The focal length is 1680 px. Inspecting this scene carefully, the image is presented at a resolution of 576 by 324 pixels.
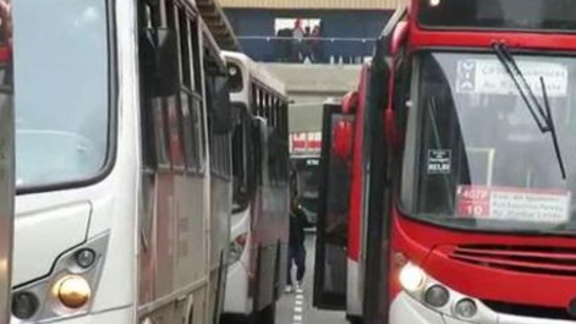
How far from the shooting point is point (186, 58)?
38.1ft

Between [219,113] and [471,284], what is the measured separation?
3467 millimetres

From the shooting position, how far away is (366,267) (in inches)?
499

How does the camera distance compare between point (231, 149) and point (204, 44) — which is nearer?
point (204, 44)

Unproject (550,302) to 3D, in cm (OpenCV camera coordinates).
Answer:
(176, 94, 1126)

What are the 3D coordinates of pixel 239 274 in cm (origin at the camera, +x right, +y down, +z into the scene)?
(-52, 120, 1797)

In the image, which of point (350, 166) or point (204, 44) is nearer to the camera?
point (204, 44)

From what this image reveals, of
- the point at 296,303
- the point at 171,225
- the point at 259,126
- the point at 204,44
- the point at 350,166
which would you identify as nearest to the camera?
the point at 171,225

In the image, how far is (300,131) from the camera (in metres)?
40.6

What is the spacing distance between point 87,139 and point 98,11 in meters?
0.67

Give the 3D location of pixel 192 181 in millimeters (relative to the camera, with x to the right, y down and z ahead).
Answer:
(-657, 135, 11570)

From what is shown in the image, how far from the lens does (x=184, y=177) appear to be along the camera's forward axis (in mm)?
10890

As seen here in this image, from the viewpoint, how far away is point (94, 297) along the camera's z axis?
25.5 ft

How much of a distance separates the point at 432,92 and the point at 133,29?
3.50 metres

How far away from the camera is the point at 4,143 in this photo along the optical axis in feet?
20.5

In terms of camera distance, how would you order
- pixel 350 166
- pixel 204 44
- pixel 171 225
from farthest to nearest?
pixel 350 166
pixel 204 44
pixel 171 225

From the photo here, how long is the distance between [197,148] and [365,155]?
3.93 metres

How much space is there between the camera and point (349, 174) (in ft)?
58.1

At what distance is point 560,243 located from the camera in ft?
37.1

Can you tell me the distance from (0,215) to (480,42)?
19.6 feet

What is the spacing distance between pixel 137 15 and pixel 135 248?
1320 millimetres

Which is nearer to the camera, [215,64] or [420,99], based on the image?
[420,99]

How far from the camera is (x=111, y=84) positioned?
8.27 m
